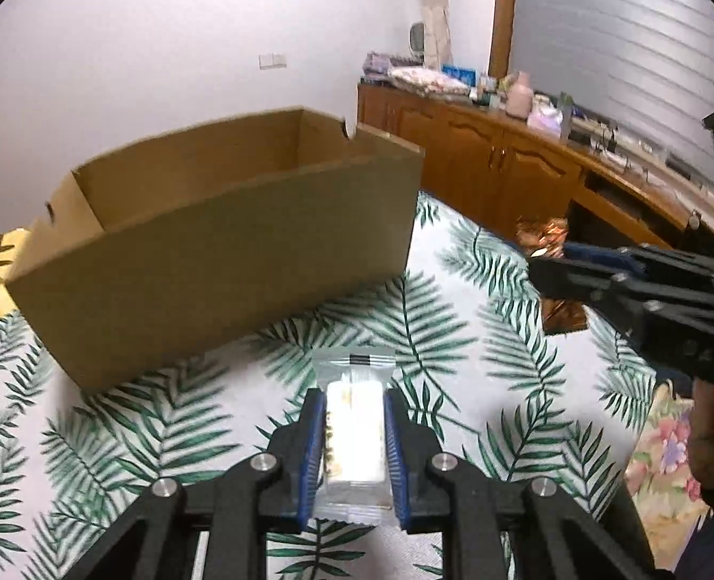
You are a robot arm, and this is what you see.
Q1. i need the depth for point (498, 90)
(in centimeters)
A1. Approx. 143.5 centimeters

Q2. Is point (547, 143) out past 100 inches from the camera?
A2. No

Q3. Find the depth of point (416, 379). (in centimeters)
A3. Approx. 22.5 centimeters

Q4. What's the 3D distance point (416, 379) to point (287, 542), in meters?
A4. Approx. 0.140 meters

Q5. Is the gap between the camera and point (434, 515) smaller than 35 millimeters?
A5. No

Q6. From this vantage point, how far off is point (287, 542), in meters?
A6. Approx. 0.136 meters

